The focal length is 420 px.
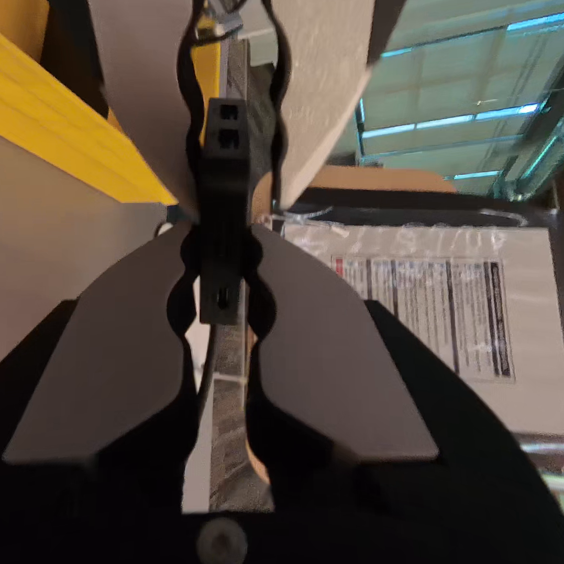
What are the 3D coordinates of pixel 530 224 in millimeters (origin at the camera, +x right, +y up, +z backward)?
(262, 64, -492)

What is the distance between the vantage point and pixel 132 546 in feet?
0.17

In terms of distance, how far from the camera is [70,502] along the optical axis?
59 millimetres

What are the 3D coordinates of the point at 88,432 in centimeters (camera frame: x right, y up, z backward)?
(-3.1, -2.4, -6.6)

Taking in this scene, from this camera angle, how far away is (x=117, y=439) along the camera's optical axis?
65mm

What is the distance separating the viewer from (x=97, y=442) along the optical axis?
2.53 inches

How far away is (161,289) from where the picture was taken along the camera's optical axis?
96mm

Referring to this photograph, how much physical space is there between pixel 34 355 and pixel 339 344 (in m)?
0.06

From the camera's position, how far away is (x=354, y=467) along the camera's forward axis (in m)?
0.07

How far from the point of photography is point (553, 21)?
154.01 inches

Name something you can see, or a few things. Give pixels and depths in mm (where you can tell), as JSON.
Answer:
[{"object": "switch", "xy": [223, 141], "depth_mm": 119}, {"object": "thin black cable", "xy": [209, 363]}]

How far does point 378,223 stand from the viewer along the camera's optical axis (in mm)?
481
